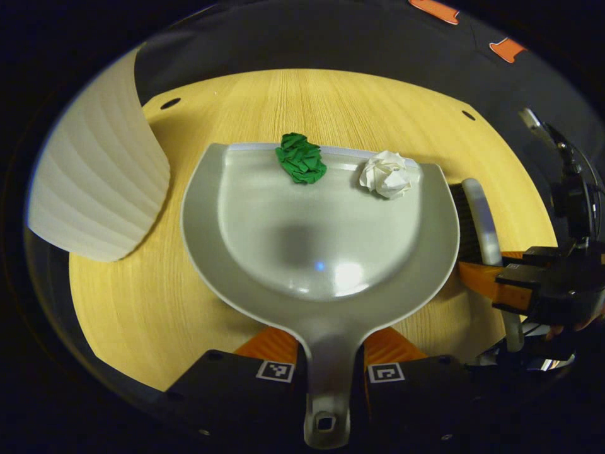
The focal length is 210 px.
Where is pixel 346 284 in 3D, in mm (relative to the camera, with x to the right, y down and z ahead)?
(30, 45, 130)

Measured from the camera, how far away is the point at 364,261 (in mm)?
136

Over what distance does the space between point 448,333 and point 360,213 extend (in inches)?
6.06

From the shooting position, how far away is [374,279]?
0.430ft

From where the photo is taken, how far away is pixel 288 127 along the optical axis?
0.213 metres

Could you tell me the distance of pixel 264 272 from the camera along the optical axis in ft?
0.440

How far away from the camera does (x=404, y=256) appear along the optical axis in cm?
13.5

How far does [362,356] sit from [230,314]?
0.102 meters

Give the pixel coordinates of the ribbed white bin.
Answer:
(96, 189)

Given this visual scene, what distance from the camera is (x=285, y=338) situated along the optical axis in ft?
0.311

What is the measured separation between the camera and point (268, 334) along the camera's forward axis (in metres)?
0.098

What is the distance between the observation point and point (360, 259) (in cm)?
13.7

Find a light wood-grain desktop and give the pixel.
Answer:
(133, 302)

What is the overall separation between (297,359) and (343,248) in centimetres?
9.0

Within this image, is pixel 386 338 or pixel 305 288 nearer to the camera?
pixel 386 338

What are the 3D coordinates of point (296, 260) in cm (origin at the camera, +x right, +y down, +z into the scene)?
(-0.4, 2.6, 13.8)

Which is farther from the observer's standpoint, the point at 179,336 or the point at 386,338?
the point at 179,336

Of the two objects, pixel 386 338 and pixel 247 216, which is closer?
pixel 386 338
